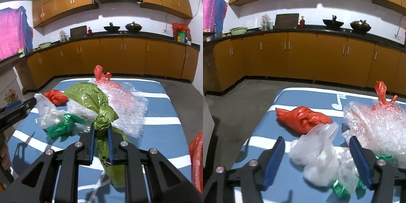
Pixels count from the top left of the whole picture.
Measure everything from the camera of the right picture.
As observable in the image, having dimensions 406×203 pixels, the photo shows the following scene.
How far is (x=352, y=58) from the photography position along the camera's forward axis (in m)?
1.408

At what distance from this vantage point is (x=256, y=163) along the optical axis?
0.070 metres

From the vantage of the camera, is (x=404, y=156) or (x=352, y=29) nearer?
(x=404, y=156)

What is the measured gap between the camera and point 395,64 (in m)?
1.286

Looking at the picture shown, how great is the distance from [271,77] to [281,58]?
1.187 ft

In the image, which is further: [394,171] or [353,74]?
[353,74]

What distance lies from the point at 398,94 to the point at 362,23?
48.20 inches

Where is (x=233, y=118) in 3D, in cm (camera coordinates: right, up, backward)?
(-69.6, -15.1, -105.5)

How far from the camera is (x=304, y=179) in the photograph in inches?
6.75

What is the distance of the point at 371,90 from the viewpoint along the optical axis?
5.260ft

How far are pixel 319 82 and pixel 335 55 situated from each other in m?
0.469

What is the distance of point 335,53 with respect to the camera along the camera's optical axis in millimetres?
1429

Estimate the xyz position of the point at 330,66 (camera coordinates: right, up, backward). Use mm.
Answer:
(329, 452, -1531)

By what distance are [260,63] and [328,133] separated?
1.782m

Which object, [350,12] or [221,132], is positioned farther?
[350,12]

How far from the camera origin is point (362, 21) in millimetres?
1245

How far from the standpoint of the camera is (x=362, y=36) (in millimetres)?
1246

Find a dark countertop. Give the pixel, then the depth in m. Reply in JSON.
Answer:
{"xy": [359, 35], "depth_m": 1.251}
